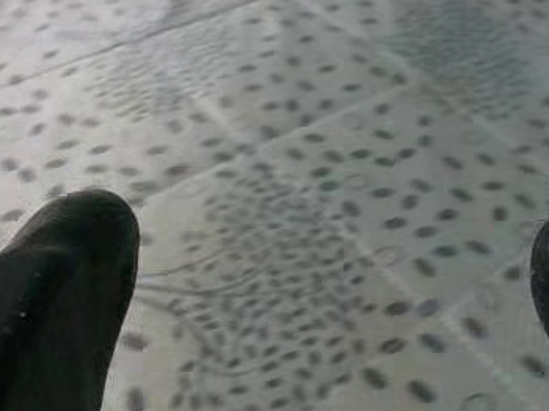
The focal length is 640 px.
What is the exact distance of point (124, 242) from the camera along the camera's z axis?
100 mm

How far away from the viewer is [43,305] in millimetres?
70

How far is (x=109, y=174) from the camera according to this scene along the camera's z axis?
0.255m

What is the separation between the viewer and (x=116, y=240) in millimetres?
96

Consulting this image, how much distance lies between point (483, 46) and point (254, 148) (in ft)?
0.479

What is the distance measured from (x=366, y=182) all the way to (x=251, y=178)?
0.045 m

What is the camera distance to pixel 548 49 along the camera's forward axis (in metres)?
0.332

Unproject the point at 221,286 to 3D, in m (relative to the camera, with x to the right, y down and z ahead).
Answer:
(-0.017, 0.027, 0.218)

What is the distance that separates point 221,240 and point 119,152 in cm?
6.5

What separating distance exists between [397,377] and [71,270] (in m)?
0.142

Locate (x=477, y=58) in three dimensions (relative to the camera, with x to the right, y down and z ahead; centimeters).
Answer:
(10.4, -7.5, 32.0)

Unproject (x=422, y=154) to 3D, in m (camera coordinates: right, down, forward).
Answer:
(0.062, -0.021, 0.266)

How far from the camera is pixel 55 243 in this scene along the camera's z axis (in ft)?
0.266

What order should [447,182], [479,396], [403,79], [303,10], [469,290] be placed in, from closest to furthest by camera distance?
[479,396] → [469,290] → [447,182] → [403,79] → [303,10]

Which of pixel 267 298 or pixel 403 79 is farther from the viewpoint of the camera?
pixel 403 79

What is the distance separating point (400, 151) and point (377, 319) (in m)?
0.084

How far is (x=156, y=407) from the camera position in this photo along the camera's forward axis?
0.190m

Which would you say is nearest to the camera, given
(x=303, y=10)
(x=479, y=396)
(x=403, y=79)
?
(x=479, y=396)

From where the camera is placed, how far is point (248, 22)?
13.19 inches

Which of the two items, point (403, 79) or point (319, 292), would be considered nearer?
point (319, 292)

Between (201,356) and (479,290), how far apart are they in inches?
3.78

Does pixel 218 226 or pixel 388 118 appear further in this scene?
pixel 388 118

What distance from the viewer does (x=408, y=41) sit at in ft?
1.074
